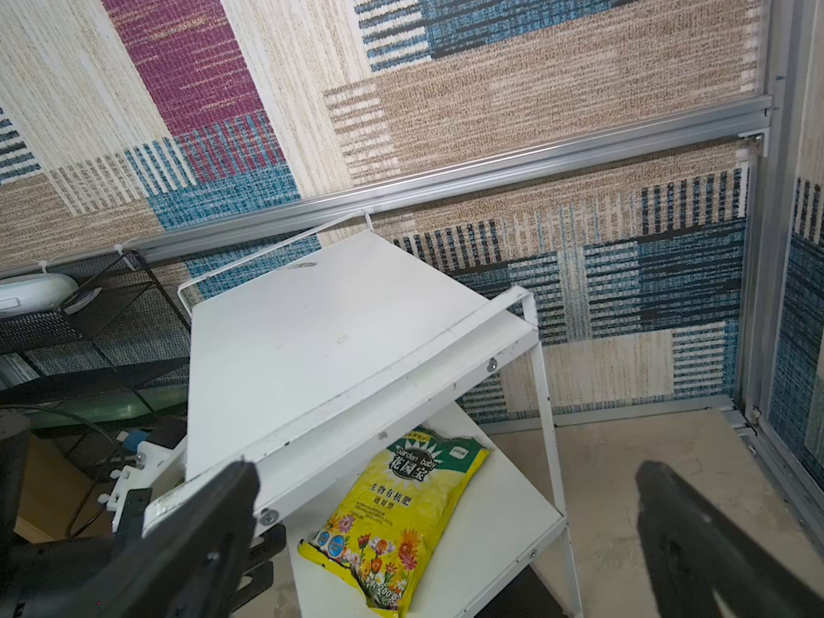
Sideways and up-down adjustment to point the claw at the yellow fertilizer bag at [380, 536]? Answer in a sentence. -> The alignment correction needed for the yellow fertilizer bag at [380, 536] in the gripper's own frame is 57 mm left and 246 mm down.
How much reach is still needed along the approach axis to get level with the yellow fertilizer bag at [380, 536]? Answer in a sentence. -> The fingertips would draw level with the yellow fertilizer bag at [380, 536] after a forward move of 135 mm.
